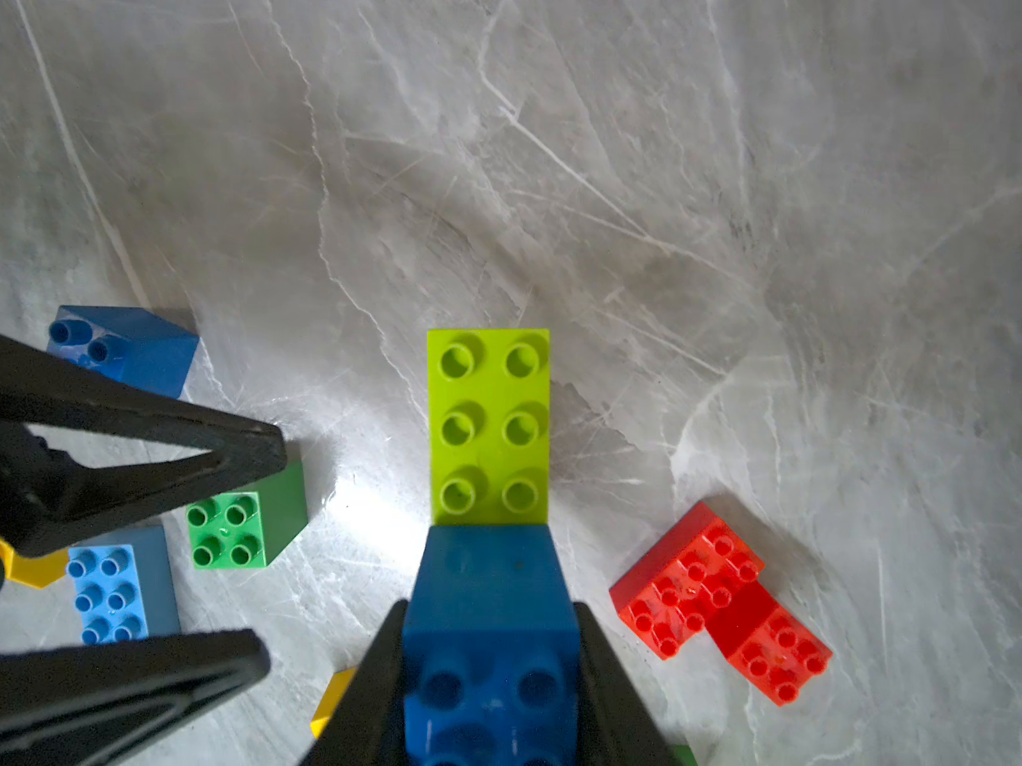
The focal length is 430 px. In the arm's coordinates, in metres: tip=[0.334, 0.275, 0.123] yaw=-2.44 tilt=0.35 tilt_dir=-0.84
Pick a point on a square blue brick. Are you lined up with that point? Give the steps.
Square blue brick: pixel (486, 597)
Where the gripper would land: (493, 627)
Gap right in the image ≈ -0.002 m
Gap up in the image ≈ 0.012 m
Image right, in the arm's axes = (cos(yaw), sin(yaw)) = (cos(-2.44), sin(-2.44)) = (-0.764, -0.645)
Image up, in the arm's axes = (-sin(yaw), cos(yaw)) = (0.645, -0.764)
Move = gap right × image right + gap up × image up = -0.002 × (-0.764, -0.645) + 0.012 × (0.645, -0.764) = (0.009, -0.008) m
Target = tip + move = (0.334, 0.275) + (0.009, -0.008) = (0.343, 0.267) m
Distance to move = √(0.009² + (-0.008)²) = 0.012 m
Lined up (within 0.02 m)? 0.012 < 0.02, so yes
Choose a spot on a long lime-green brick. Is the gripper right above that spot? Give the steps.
Long lime-green brick: pixel (486, 426)
Where the gripper would land: (493, 627)
Gap right in the image ≈ -0.002 m
Gap up in the image ≈ 0.038 m
Image right, in the arm's axes = (cos(yaw), sin(yaw)) = (cos(-2.44), sin(-2.44)) = (-0.764, -0.645)
Image up, in the arm's axes = (-sin(yaw), cos(yaw)) = (0.645, -0.764)
Move = gap right × image right + gap up × image up = -0.002 × (-0.764, -0.645) + 0.038 × (0.645, -0.764) = (0.026, -0.028) m
Target = tip + move = (0.334, 0.275) + (0.026, -0.028) = (0.360, 0.247) m
Distance to move = √(0.026² + (-0.028)²) = 0.038 m
Lined up (within 0.02 m)? 0.038 ≥ 0.02, so no
